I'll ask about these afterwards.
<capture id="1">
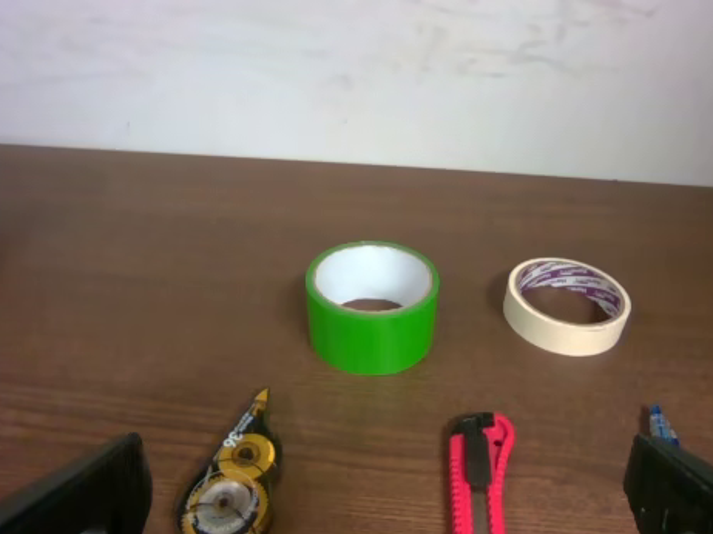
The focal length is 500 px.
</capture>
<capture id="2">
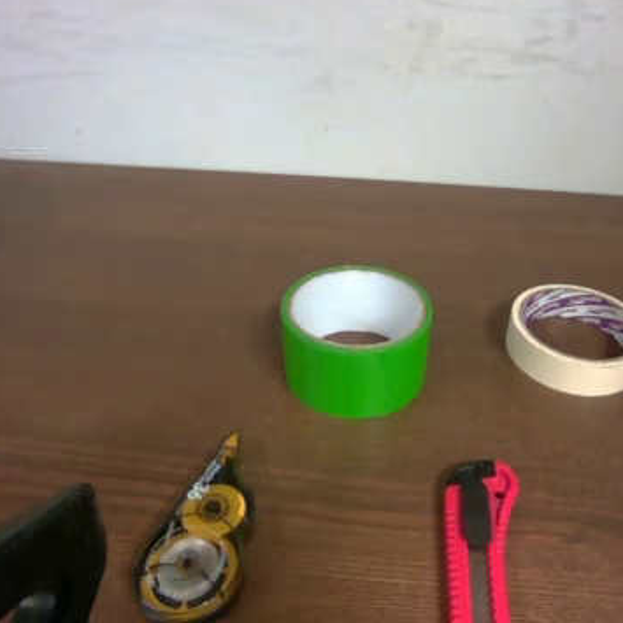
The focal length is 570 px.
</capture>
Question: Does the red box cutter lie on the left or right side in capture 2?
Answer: right

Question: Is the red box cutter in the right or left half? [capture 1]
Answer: right

